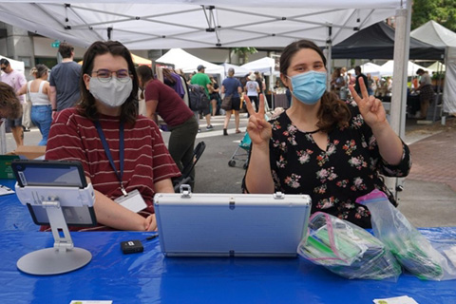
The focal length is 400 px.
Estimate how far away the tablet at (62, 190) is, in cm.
139.6
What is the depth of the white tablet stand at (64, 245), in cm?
142.9
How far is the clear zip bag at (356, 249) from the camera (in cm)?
133.4
